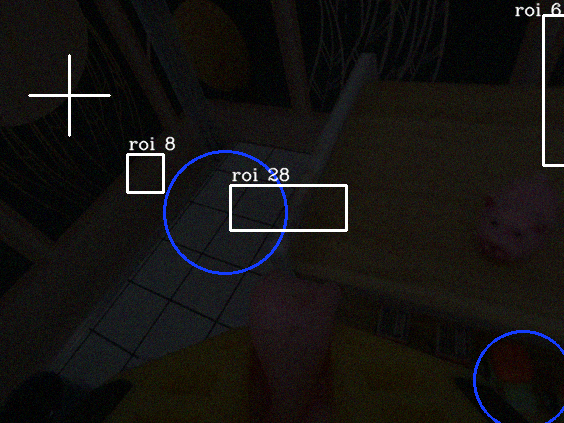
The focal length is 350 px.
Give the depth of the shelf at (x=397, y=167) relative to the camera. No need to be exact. 24 cm
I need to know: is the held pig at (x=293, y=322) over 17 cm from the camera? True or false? false
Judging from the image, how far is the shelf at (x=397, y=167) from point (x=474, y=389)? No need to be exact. 19 cm
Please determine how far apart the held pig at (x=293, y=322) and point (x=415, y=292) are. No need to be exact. 12 cm
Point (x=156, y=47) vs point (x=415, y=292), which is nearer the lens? point (x=415, y=292)
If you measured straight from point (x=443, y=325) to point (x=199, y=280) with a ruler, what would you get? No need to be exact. 42 cm
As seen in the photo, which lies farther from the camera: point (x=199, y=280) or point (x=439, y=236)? point (x=199, y=280)
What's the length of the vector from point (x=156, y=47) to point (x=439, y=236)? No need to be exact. 66 cm
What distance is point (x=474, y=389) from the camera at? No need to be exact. 6 cm
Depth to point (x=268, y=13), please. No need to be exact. 55 cm
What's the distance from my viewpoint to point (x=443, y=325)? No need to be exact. 30 cm
